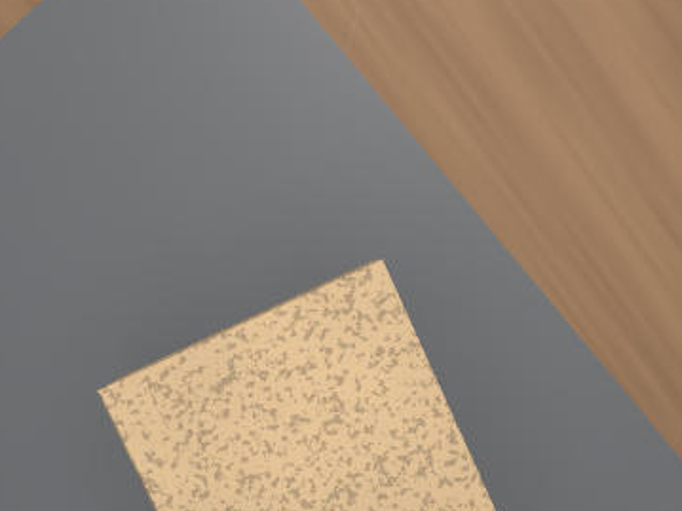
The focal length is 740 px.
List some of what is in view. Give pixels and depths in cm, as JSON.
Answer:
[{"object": "box", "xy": [320, 496], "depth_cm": 18.4}]

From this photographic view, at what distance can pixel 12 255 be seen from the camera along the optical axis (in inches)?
8.37

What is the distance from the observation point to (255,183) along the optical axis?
217 mm

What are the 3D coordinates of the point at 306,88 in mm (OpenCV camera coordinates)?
(-10, -47, 218)

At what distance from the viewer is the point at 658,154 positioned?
224mm

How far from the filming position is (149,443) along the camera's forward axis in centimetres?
18.2

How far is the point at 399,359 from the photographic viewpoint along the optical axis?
186 mm

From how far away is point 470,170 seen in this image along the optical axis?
221 millimetres

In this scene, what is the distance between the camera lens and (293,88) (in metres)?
0.22

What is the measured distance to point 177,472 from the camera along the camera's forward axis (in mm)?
182
